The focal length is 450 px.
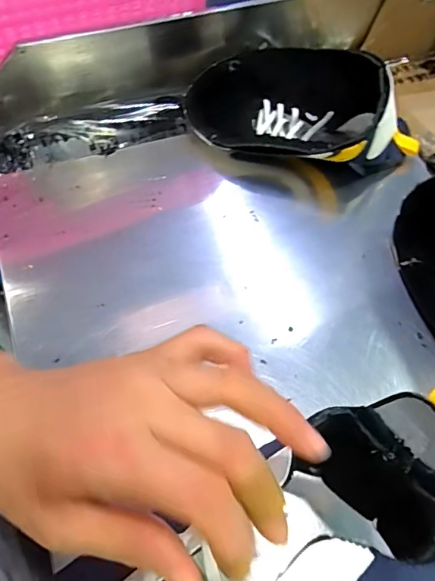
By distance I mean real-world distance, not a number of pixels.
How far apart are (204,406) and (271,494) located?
1.71 inches

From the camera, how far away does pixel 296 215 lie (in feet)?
1.625

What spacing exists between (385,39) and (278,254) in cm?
38.7

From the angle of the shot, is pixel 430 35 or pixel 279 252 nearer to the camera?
pixel 279 252

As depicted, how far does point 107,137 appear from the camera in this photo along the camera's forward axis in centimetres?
54.3

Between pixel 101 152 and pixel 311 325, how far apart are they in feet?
1.061

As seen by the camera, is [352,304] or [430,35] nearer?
[352,304]

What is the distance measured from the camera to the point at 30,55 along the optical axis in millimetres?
459

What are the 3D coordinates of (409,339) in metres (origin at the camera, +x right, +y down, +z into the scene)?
(0.178, 0.045, 0.416)

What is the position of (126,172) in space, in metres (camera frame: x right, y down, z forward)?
(-0.106, -0.137, 0.521)

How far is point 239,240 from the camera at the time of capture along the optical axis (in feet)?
1.538

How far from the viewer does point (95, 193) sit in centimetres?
50.3

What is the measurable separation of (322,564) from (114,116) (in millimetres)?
515

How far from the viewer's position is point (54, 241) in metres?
0.457

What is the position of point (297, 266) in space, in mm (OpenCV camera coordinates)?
(82, -24, 458)

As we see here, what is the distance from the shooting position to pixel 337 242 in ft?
1.574

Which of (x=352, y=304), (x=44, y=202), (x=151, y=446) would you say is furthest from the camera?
(x=44, y=202)

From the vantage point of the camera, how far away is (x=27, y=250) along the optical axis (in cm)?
45.1

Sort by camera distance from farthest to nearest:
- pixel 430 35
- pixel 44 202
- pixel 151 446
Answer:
1. pixel 430 35
2. pixel 44 202
3. pixel 151 446

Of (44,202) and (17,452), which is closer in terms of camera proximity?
(17,452)

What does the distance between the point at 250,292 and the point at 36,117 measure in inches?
13.28

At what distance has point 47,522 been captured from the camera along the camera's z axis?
0.173 m

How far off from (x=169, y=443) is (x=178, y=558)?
0.043 metres
